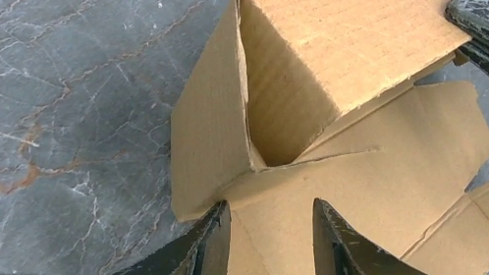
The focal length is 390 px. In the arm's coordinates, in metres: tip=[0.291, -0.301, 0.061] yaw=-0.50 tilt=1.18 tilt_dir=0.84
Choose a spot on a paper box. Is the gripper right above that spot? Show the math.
Paper box: pixel (301, 107)
Where the gripper would land: (224, 223)
Error right in the picture ≈ -0.011 m (as if seen from straight overhead; perspective puts the point's pixel right of the landing spot)
Error up in the picture ≈ 0.026 m
Picture right, in the arm's axes = (cos(yaw), sin(yaw)) = (cos(-0.50), sin(-0.50)) = (0.878, -0.479)
Picture up, in the arm's axes = (-sin(yaw), cos(yaw)) = (0.479, 0.878)
Move = error right × picture right + error up × picture up = -0.011 × (0.878, -0.479) + 0.026 × (0.479, 0.878) = (0.003, 0.028) m
Goal = tip + move = (0.291, -0.301) + (0.003, 0.028) = (0.294, -0.273) m
Length of the move = √(0.003² + 0.028²) = 0.028 m
Lined up (within 0.02 m)? 0.028 ≥ 0.02, so no
